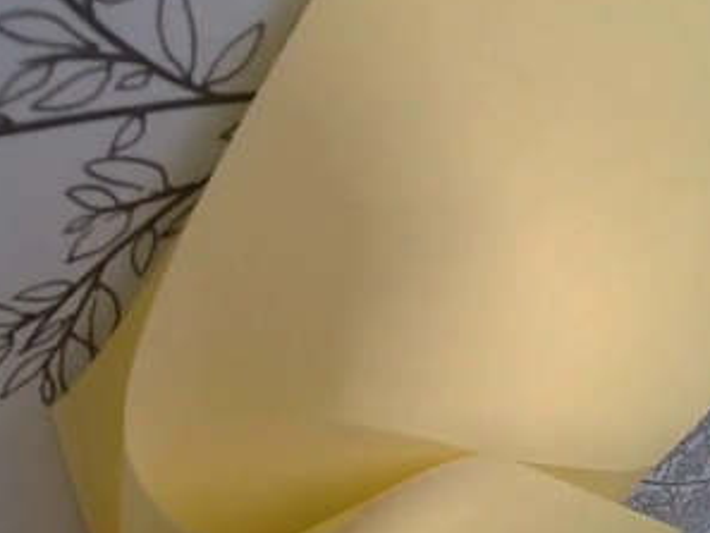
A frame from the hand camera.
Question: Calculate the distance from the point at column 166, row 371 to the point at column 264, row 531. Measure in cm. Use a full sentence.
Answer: Between the point at column 166, row 371 and the point at column 264, row 531, the distance is 2.4 centimetres.

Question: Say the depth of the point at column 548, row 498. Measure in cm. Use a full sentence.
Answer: Measured from the camera, the point at column 548, row 498 is 11.5 centimetres away.

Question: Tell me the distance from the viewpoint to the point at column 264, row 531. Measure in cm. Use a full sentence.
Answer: The point at column 264, row 531 appears at a camera distance of 8.0 centimetres.

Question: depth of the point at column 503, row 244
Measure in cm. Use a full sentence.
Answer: The camera is separated from the point at column 503, row 244 by 7.8 centimetres.

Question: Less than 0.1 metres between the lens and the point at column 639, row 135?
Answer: Yes

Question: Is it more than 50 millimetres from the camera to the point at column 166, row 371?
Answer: Yes

